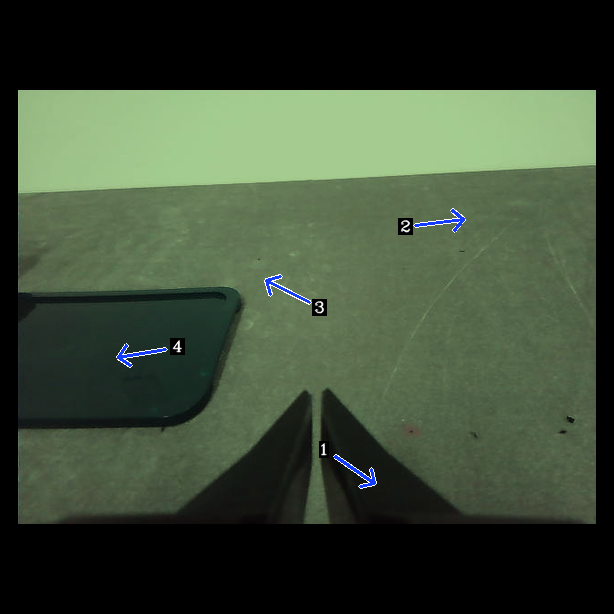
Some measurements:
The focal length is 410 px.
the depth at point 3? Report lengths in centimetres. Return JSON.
{"result_cm": 41.9}

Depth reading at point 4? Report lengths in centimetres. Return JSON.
{"result_cm": 32.3}

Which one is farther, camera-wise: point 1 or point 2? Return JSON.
{"result": "point 2"}

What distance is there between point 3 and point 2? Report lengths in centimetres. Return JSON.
{"result_cm": 27.2}

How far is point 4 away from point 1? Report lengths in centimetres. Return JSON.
{"result_cm": 29.9}

